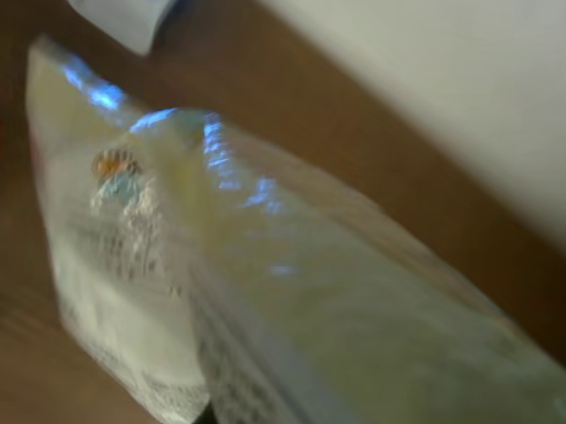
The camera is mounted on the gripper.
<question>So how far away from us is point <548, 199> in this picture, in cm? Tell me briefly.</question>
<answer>In this image, the depth of point <548, 199> is roughly 53.2 cm.</answer>
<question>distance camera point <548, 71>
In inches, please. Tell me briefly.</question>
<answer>Point <548, 71> appears at a camera distance of 14.5 in.</answer>
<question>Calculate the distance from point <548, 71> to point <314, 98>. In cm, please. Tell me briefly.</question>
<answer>In the real scene, point <548, 71> and point <314, 98> are separated by 23.2 cm, point to point.</answer>
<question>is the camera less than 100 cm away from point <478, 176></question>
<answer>yes</answer>
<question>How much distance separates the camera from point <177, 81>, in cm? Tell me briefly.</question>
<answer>Looking through the camera, point <177, 81> is about 41.4 cm away.</answer>
